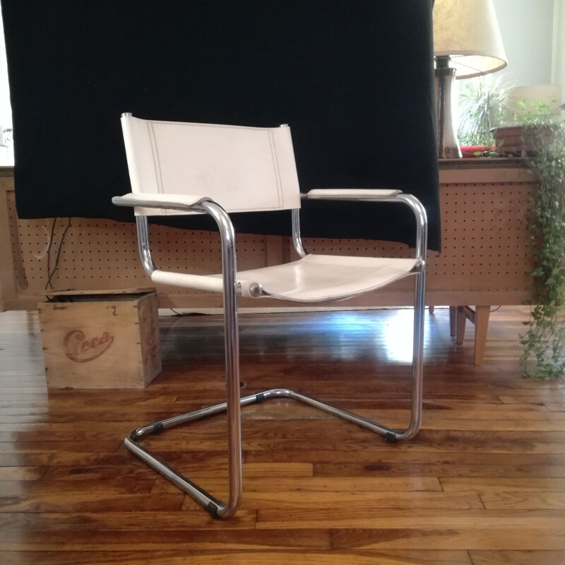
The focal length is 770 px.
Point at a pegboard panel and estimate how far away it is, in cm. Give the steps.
Location: (114, 252)
Edges: (13, 252), (265, 254)
Apparent span = √((265 - 13)² + (254 - 252)²) = 252 px
Real span ≈ 88.5 cm
Distance = focal length × real span / apparent span = 770 × 88.5 / 252 = 270.4 cm
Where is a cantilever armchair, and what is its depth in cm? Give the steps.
Location: (310, 277)
Edges: (203, 125), (316, 407)
Apparent span = √((316 - 203)² + (407 - 125)²) = 304 px
Real span ≈ 82.9 cm
Distance = focal length × real span / apparent span = 770 × 82.9 / 304 = 210.0 cm
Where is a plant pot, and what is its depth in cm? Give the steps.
Location: (522, 139)
Edges: (494, 141), (554, 135)
Apparent span = √((554 - 494)² + (141 - 135)²) = 60 px
Real span ≈ 20.0 cm
Distance = focal length × real span / apparent span = 770 × 20.0 / 60 = 256.7 cm
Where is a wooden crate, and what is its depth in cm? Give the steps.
Location: (100, 338)
Edges: (42, 341), (158, 337)
Apparent span = √((158 - 42)² + (341 - 337)²) = 116 px
Real span ≈ 38.9 cm
Distance = focal length × real span / apparent span = 770 × 38.9 / 116 = 258.2 cm
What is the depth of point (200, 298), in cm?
272.2
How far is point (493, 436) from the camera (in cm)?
219.5
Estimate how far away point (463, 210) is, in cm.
262.7
